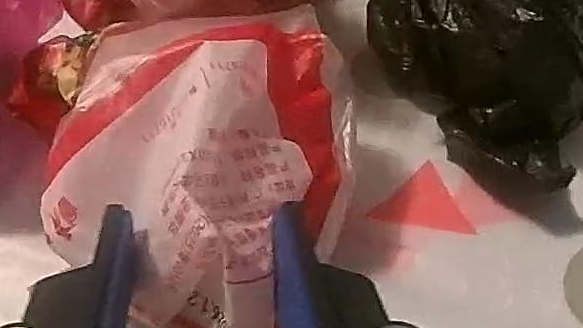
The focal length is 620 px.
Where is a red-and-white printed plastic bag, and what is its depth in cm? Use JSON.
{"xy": [196, 124], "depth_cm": 11.9}
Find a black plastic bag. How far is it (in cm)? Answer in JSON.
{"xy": [480, 7], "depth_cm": 14.9}
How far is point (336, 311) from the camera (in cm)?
8.5
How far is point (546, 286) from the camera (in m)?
0.130
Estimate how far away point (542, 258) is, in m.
0.136
